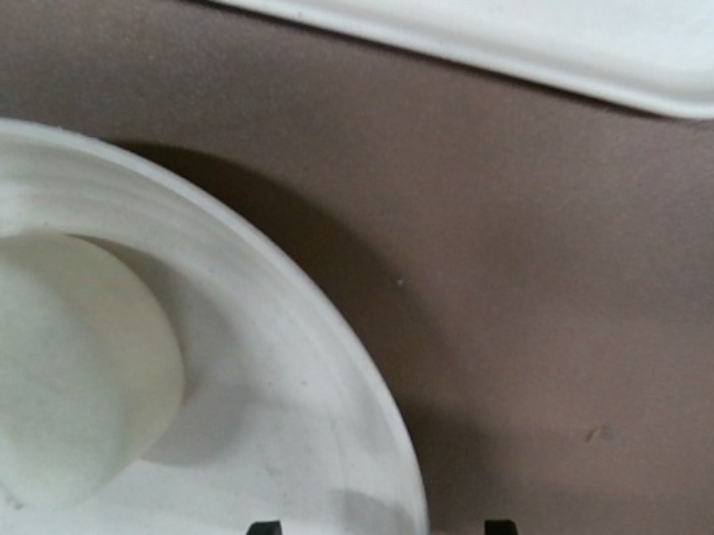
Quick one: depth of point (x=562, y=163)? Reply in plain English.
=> The photo places point (x=562, y=163) at a depth of 0.145 metres.
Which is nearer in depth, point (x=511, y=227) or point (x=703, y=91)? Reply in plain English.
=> When point (x=511, y=227) and point (x=703, y=91) are compared by distance to the camera, the closer is point (x=703, y=91).
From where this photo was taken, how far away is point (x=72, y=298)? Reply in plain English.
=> The camera's distance to point (x=72, y=298) comes out to 0.148 metres.
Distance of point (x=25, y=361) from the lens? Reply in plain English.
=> Point (x=25, y=361) lies at roughly 0.140 metres from the camera.
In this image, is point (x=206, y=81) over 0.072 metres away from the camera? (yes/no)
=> Yes
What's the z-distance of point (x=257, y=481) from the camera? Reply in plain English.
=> Point (x=257, y=481) has a depth from the camera of 0.178 metres.
